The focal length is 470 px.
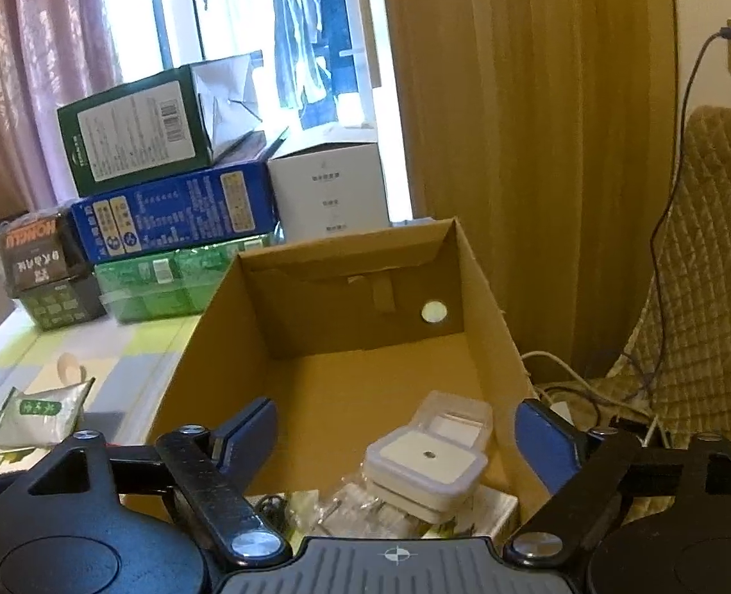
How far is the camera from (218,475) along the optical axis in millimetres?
78

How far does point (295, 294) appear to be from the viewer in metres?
0.470

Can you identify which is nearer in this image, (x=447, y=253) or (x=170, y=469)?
(x=170, y=469)

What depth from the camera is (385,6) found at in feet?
2.010

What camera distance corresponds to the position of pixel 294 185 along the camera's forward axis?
559 mm

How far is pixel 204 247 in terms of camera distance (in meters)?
0.581

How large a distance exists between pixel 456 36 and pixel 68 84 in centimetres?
144.0

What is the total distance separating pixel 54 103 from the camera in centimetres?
136.7

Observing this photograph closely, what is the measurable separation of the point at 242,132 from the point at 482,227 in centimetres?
42.3

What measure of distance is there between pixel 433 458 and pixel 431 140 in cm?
55.9

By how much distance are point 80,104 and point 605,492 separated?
0.640m

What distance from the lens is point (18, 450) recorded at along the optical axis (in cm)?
39.4

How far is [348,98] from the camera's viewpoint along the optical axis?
2034 millimetres

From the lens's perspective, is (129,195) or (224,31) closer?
(129,195)

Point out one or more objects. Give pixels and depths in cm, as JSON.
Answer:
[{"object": "cardboard box", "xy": [334, 361], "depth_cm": 49.7}, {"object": "white square night light", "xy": [427, 460], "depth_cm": 27.9}]

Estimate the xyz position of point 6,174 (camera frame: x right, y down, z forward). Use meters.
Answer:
(-1.461, -0.481, 1.492)

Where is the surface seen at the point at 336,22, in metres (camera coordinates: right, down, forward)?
(-0.148, -1.261, 1.958)

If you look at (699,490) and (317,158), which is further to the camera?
(317,158)
